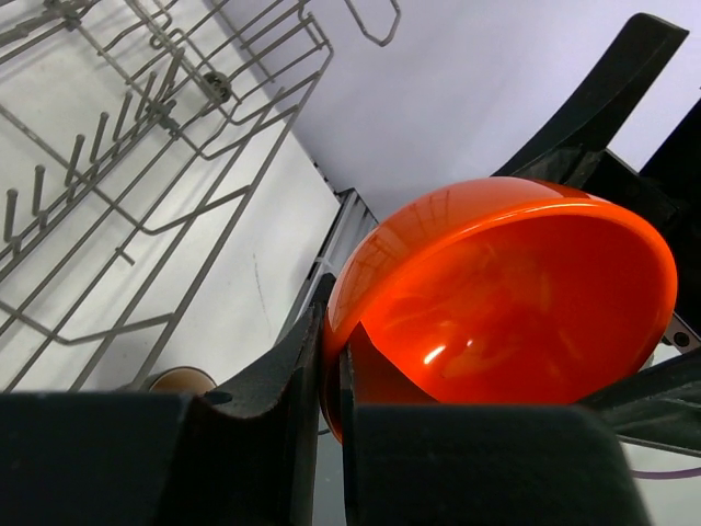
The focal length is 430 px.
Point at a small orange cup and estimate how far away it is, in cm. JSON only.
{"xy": [505, 289], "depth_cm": 17.2}
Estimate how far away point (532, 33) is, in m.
0.517
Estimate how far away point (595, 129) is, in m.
0.172
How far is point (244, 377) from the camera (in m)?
0.088
